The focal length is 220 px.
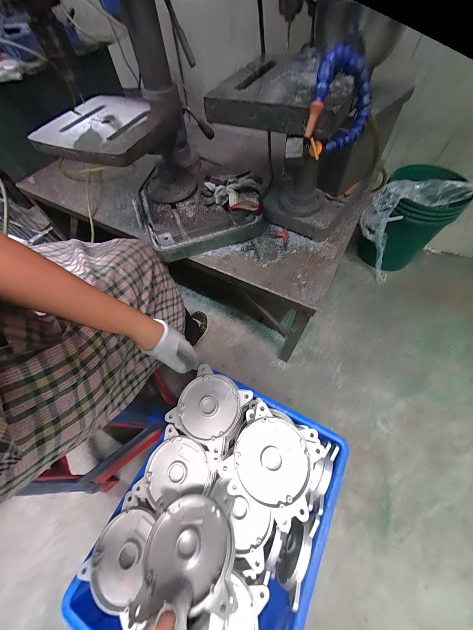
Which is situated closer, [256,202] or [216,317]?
[256,202]

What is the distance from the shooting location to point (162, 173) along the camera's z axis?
787 mm

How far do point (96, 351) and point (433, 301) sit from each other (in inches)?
51.54

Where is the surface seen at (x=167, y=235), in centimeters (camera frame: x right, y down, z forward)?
(-19.4, -22.2, 62.4)

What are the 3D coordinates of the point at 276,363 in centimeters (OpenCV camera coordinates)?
(17.0, 20.5, 95.1)

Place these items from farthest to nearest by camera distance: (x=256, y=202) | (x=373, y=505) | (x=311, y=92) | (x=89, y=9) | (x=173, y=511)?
(x=89, y=9) > (x=373, y=505) > (x=256, y=202) > (x=173, y=511) > (x=311, y=92)

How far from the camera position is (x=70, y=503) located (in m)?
0.749

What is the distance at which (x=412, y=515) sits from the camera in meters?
0.698

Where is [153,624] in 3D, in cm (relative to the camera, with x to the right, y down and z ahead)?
(-10.2, 38.1, 27.4)

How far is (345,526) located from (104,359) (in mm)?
864

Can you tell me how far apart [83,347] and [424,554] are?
1.071 meters

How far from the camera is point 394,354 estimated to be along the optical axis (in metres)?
0.947

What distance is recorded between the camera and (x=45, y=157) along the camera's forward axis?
2.939ft

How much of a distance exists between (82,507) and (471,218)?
6.769 feet

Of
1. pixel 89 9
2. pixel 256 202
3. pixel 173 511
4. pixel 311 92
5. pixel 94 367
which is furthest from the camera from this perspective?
pixel 89 9

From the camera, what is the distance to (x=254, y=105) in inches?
11.91

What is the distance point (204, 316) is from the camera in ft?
3.428

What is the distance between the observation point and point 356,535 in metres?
0.679

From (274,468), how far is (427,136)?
1.354 metres

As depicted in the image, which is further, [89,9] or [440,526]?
[89,9]

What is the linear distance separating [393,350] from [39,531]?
56.80 inches

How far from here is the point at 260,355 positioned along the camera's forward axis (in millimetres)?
971
